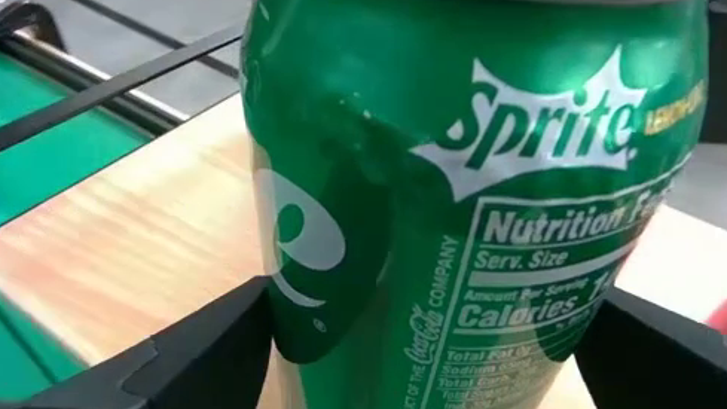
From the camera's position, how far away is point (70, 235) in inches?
7.11

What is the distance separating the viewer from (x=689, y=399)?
0.222 ft

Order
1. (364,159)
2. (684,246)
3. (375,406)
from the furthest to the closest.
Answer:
(684,246)
(375,406)
(364,159)

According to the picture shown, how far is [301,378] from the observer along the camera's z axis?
94 millimetres

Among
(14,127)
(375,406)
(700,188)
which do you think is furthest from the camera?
(700,188)

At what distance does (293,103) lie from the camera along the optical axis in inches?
2.44

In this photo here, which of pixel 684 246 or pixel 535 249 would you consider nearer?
pixel 535 249

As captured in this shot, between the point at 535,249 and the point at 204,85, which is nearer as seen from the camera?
the point at 535,249

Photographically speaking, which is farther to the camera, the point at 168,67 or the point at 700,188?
the point at 700,188

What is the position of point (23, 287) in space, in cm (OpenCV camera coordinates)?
(-11.3, 2.8, 16.4)

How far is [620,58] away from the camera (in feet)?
0.177

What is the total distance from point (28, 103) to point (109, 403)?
1.741 ft

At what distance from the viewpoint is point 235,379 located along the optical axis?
8.2 centimetres

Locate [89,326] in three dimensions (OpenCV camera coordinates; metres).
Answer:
(-0.087, 0.039, 0.155)

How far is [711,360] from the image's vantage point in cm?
6.5

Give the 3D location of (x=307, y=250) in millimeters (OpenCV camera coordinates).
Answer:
(-8, 7, 73)

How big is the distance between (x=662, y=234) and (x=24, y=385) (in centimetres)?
35.1

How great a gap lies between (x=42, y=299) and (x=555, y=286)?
16.3cm

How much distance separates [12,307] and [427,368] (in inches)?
5.93

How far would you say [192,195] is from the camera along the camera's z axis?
0.201 metres

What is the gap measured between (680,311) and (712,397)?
130 mm

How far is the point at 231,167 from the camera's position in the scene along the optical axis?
215 millimetres
